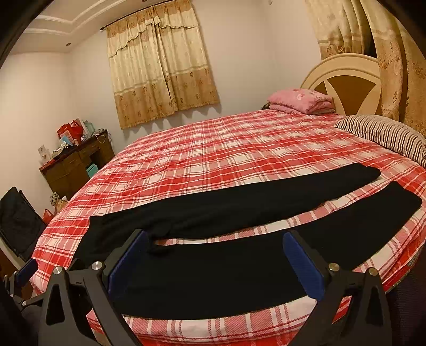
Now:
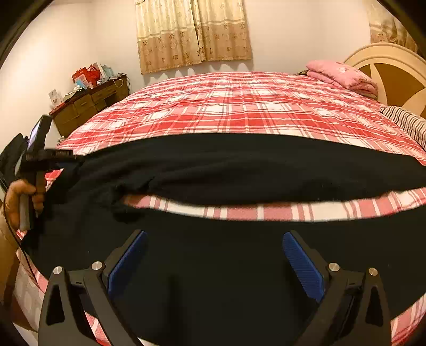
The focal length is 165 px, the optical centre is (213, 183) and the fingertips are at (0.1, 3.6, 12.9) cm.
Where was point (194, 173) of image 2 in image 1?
[195, 221]
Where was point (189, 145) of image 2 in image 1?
[187, 203]
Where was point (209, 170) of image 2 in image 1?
[203, 218]
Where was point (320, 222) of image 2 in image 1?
[270, 233]
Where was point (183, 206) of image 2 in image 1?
[193, 240]
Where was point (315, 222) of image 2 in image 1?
[268, 233]
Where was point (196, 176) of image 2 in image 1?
[197, 223]
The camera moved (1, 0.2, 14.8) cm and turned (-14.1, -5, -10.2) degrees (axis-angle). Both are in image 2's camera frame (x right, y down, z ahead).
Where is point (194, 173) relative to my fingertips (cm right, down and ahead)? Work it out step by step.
In image 1: (195, 221)
Lens distortion: too large to triangulate
Depth ≈ 19.2 cm
Right of the camera = (x − centre x) × depth ÷ focal length = (194 − 213) × 19.2 ÷ 165 = -2.2 cm
Down from the camera = (y − centre y) × depth ÷ focal length = (173 − 183) × 19.2 ÷ 165 = -1.2 cm
From the fingertips = (right, down, depth) − fingertips = (-2.2, -1.2, 19.2) − (0.1, 3.6, 12.9) = (-2.3, -4.8, 6.3) cm
Between the fingers? no
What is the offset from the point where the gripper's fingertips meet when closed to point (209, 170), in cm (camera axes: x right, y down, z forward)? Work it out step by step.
In image 1: (203, 218)
Lens distortion: small
Corrected for the turn = (203, 218) rotated by (14.1, 5, 10.2) degrees = (215, 176)
Parallax in x = 215 − 209 = 6 px, too small to triangulate
Depth ≈ 19.1 cm
Right of the camera ≈ -0.6 cm
Down from the camera ≈ -1.6 cm
From the fingertips = (right, down, depth) − fingertips = (-0.6, -1.6, 19.1) − (0.1, 3.6, 12.9) = (-0.7, -5.2, 6.2) cm
Between the fingers? no
